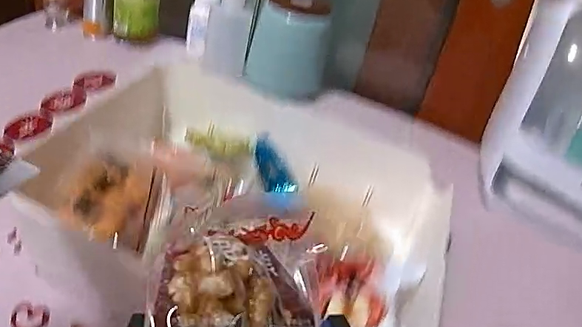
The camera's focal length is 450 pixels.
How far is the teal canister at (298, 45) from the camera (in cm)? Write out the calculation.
Actual span ~ 10.3 cm
Edge pixels: (253, 37), (328, 51)
Apparent span = sqrt((328 - 253)**2 + (51 - 37)**2) = 76 px
Depth = focal length * actual span / apparent span = 450 * 10.3 / 76 = 61.0 cm
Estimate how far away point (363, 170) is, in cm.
42.6
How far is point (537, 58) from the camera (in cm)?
39.9
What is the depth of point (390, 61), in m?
0.654
